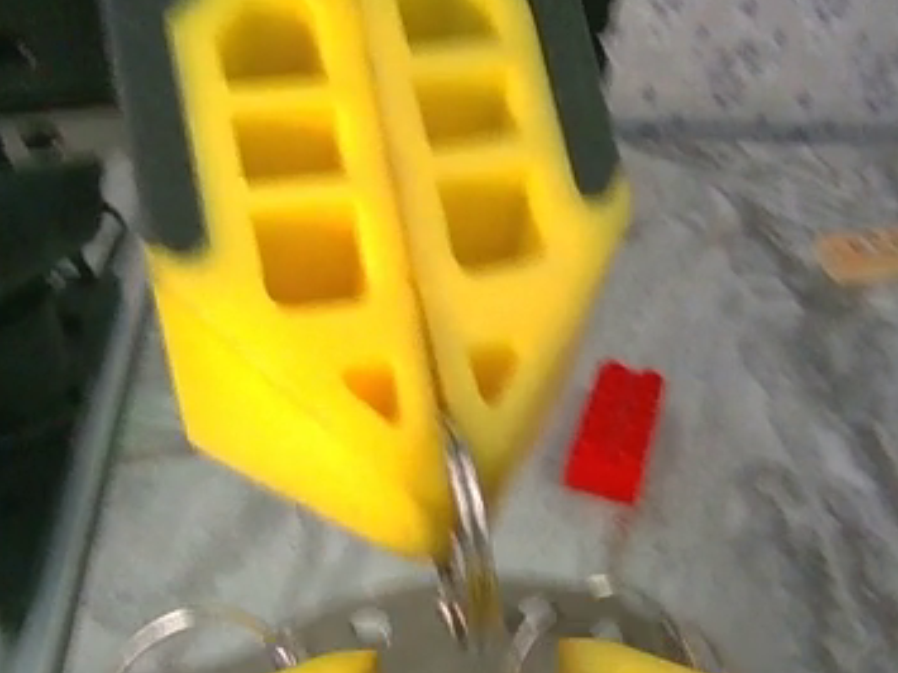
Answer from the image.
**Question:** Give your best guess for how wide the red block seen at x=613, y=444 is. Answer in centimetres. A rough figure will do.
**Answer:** 3 cm

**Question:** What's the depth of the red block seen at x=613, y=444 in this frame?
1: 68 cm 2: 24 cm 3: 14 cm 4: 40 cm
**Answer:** 4

